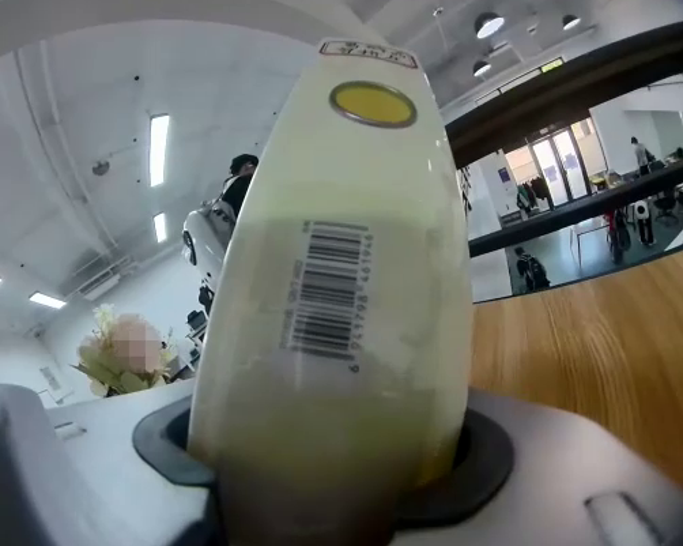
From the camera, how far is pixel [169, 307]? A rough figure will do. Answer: 4.0 m
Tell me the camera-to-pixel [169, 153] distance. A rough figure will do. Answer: 2.5 m
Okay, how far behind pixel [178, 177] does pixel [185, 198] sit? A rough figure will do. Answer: 0.8 m
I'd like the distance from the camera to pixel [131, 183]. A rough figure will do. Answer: 2.3 m
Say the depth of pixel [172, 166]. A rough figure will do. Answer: 2.8 m
